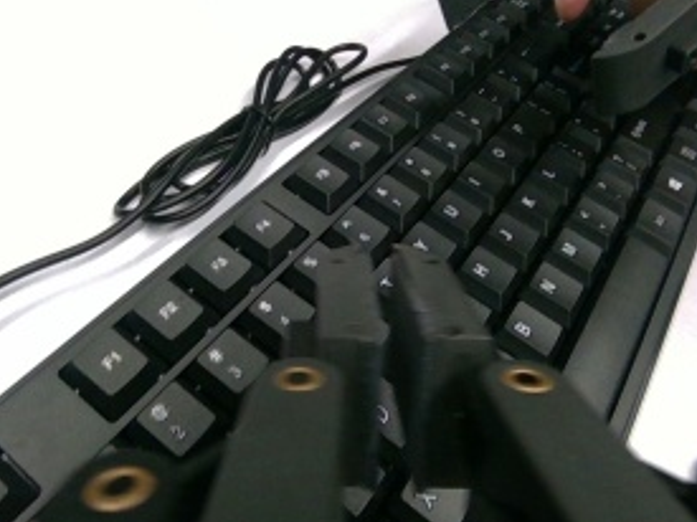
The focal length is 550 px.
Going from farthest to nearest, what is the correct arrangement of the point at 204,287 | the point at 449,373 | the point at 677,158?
the point at 677,158
the point at 204,287
the point at 449,373

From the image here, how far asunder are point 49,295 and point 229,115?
10.2 cm

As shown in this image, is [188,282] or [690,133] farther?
[690,133]

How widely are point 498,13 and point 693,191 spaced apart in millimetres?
121

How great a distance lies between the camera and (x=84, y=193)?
186mm

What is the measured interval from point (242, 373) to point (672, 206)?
16.7cm

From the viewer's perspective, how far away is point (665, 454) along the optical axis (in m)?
0.16

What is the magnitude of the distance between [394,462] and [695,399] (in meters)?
0.11

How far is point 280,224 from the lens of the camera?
0.16m

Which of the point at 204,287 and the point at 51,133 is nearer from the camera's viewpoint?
the point at 204,287

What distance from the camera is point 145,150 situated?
8.00 inches

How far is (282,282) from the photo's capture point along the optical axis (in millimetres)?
157

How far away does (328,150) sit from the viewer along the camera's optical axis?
18.9 centimetres

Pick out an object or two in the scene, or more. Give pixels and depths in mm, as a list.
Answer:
- keyboard (452, 193): 185 mm

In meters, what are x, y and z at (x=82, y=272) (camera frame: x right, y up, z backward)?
(-0.083, -0.004, -0.168)

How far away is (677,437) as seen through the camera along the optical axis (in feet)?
0.55

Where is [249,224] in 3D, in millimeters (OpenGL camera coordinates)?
(-29, 11, -162)

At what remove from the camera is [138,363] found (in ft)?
0.43
